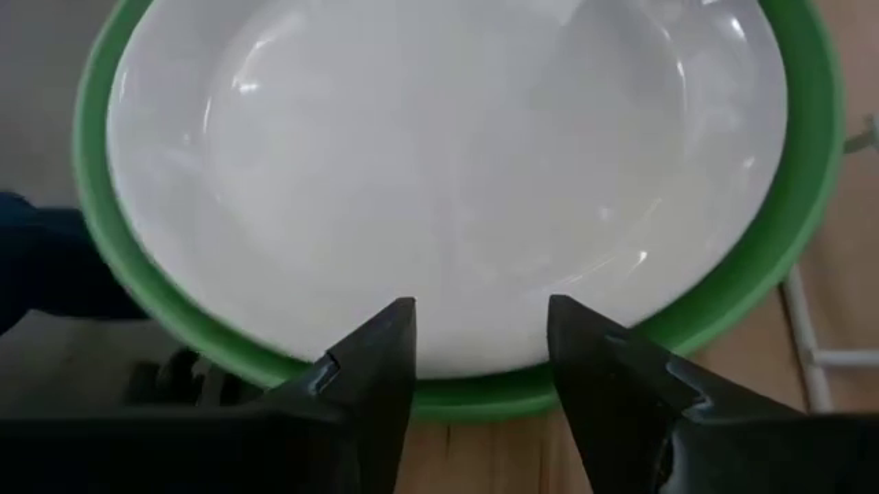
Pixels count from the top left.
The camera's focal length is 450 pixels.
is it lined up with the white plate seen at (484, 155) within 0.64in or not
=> nope
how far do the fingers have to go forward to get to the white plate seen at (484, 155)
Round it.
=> approximately 0.06m
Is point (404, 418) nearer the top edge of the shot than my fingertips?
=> nope
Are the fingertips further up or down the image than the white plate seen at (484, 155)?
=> down
